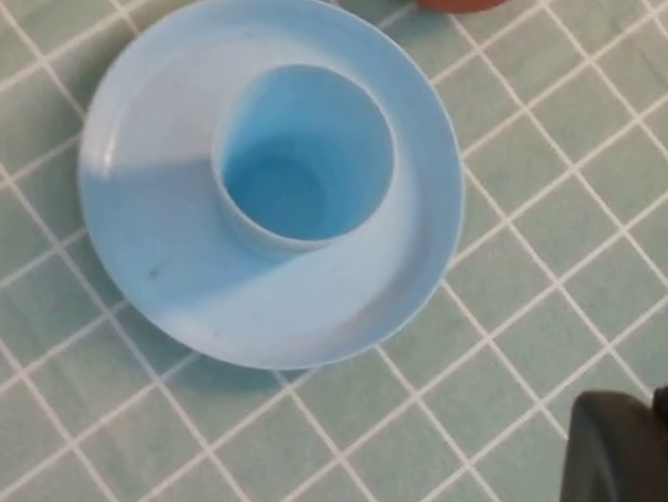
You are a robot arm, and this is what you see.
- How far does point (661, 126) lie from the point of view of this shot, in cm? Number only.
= 52.2
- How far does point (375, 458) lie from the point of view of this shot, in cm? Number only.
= 46.1
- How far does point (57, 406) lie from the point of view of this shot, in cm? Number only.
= 44.9
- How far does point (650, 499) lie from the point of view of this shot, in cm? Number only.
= 9.0
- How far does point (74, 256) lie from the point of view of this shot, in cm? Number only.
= 46.4
